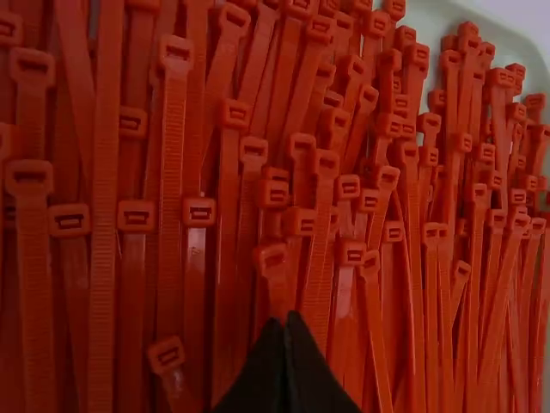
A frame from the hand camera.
What vertical correction in the tool frame aligns the tool tip with the strap @ (31, 66)? [cm] Answer in JSON. Count up as positive. -> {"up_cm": 6.8}
How much do the fingers need to go left or right to get in line with the strap @ (31, 66)? [cm] Answer in JSON. Use signs: + is left. -> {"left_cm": 6.2}
How far does the hand need to go straight ahead to be even with the strap @ (31, 66)? [cm] Answer in JSON. -> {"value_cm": 1.9}
